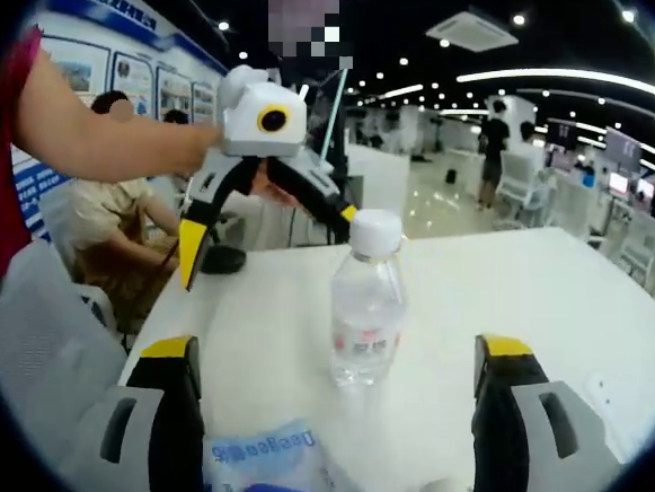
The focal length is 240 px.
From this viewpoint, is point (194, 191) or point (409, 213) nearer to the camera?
point (194, 191)

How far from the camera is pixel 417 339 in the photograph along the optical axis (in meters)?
0.269

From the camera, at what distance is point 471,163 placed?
11.732ft

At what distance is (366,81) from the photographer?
13.863 ft

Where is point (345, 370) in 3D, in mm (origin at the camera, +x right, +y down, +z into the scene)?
(15, 111, 192)

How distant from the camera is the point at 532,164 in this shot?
173.1cm

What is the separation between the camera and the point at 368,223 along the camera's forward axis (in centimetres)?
14.3

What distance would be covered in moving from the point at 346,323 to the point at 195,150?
253 mm

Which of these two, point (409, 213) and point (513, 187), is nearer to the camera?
point (513, 187)

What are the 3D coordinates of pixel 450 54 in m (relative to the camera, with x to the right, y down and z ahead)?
(2.156, -3.355, 2.785)

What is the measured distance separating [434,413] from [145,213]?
996 mm

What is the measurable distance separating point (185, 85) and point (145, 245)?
2753mm

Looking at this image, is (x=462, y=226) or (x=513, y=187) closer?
(x=513, y=187)

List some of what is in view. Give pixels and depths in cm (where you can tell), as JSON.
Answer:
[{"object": "pack", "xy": [267, 467]}, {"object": "bottle", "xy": [366, 309], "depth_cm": 15.5}, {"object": "seated person", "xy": [98, 218]}]

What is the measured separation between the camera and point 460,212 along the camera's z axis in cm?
294.8

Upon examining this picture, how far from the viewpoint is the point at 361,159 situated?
177.1 centimetres

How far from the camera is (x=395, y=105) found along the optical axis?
14.192 ft

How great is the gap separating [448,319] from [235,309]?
0.987 feet
